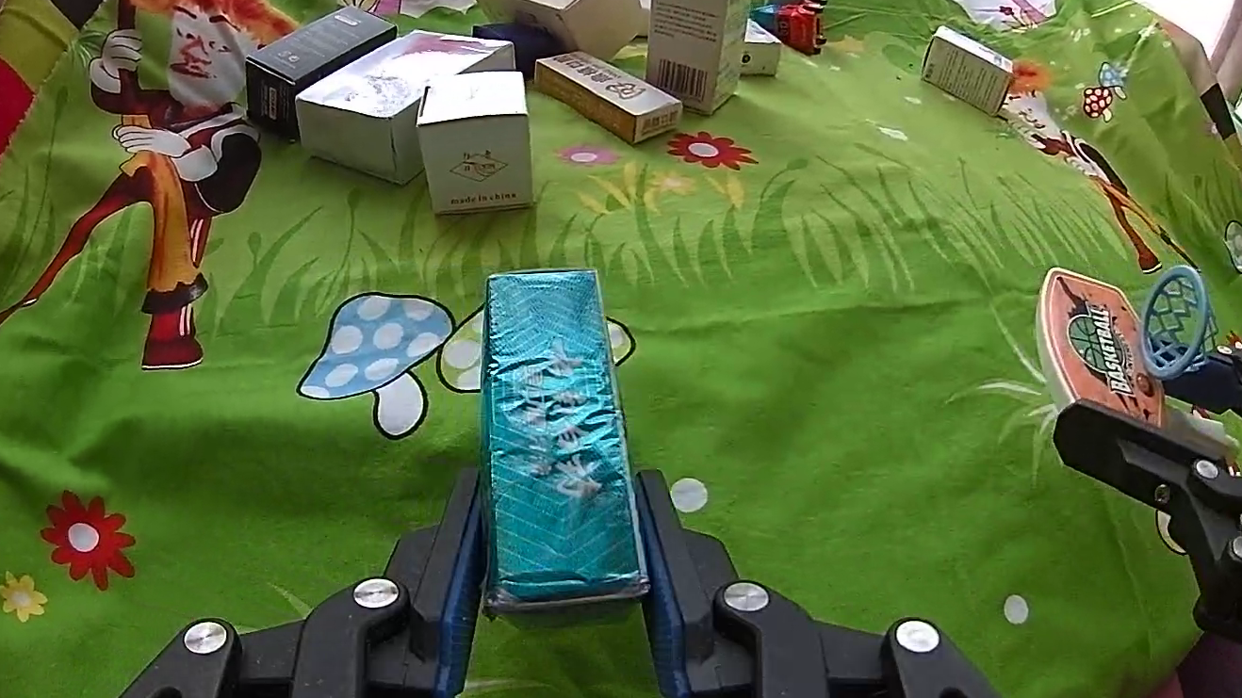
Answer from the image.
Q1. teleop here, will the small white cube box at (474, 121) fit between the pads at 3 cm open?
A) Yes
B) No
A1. B

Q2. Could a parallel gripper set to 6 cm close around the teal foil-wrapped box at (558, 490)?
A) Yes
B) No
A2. A

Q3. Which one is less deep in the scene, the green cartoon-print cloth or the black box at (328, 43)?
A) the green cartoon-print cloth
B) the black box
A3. A

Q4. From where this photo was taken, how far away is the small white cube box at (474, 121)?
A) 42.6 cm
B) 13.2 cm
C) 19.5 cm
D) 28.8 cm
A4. C

